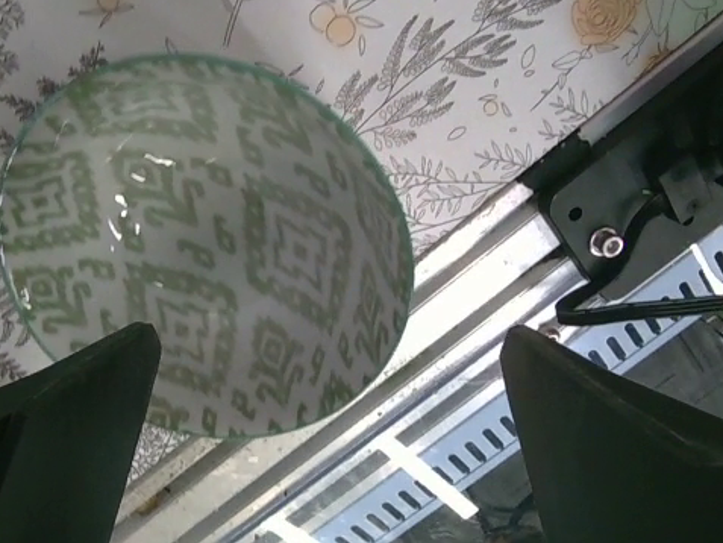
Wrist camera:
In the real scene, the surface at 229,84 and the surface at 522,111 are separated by 0.13 m, point to point.
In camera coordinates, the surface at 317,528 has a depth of 0.31 m.
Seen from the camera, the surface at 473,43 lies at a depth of 0.22 m.
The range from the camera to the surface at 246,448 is 0.28 m.
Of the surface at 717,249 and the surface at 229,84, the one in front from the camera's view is the surface at 229,84.
